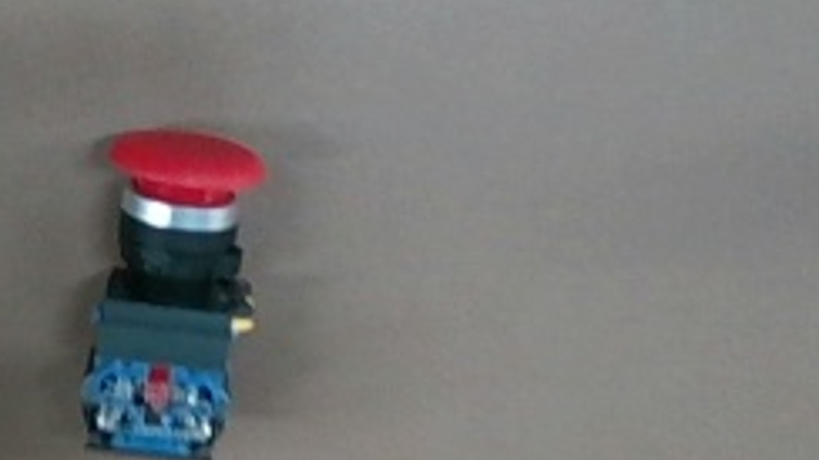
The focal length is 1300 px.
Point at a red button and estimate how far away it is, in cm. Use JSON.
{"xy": [176, 166], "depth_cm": 31.4}
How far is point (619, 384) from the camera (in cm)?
35.7
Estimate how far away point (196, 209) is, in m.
0.316
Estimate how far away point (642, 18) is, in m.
0.340
